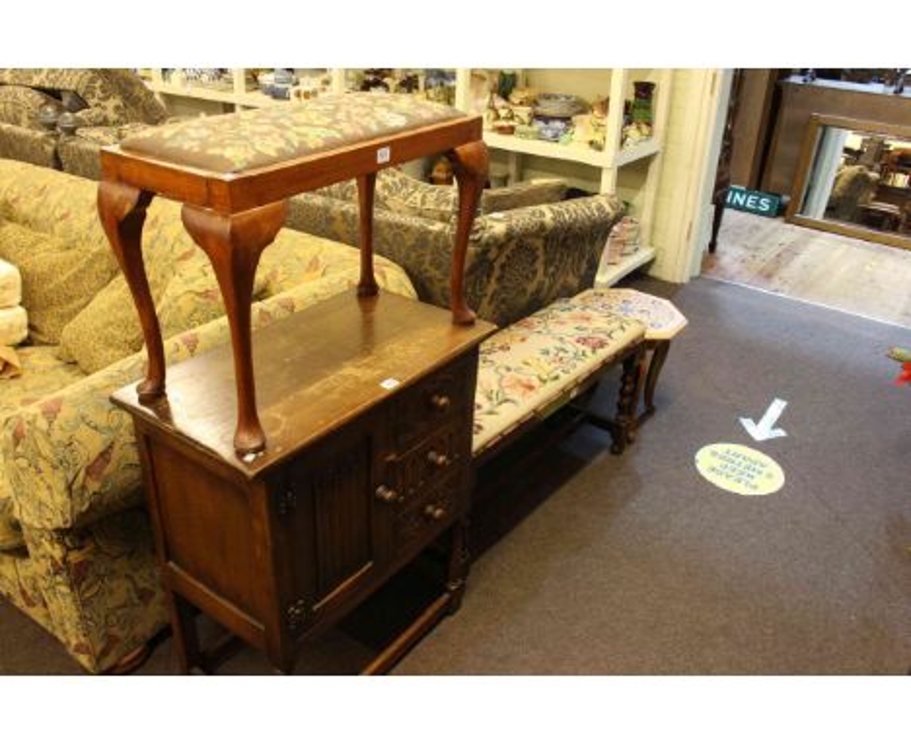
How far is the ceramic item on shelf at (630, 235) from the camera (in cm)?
401.2
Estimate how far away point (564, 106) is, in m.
3.689
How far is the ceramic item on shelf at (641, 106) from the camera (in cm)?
373.4
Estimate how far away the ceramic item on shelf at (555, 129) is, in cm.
362.9
